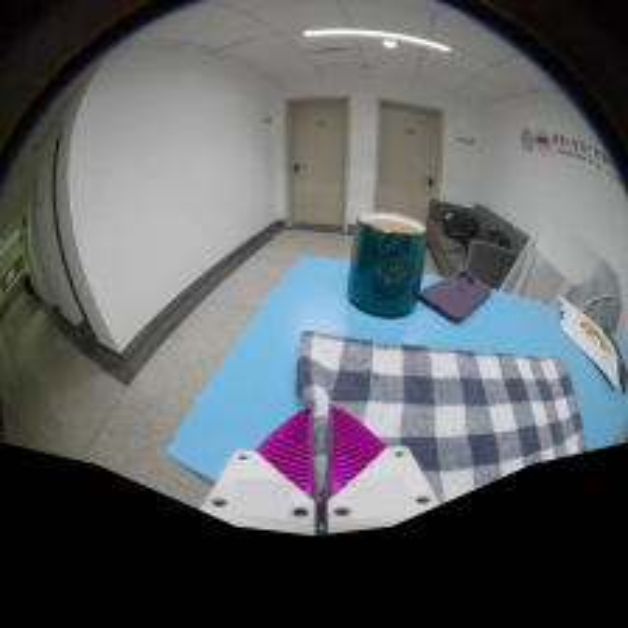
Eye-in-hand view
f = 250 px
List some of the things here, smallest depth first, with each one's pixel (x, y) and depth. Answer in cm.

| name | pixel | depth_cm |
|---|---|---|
| dark green mug | [388, 248] | 27.6 |
| dark purple smartphone | [458, 295] | 35.5 |
| gray sofa | [483, 262] | 142.5 |
| black backpack | [463, 228] | 221.4 |
| beige door | [407, 135] | 266.0 |
| beige door | [318, 158] | 318.4 |

